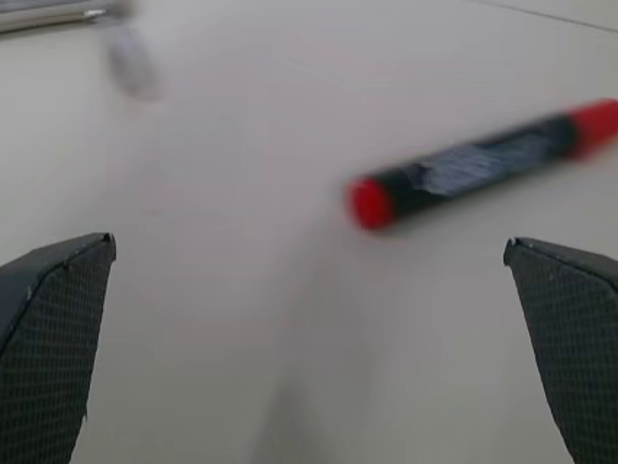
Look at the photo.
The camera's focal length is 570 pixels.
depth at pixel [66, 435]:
75 mm
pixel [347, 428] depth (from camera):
143 mm
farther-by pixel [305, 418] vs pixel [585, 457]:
62 mm
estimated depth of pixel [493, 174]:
197 mm
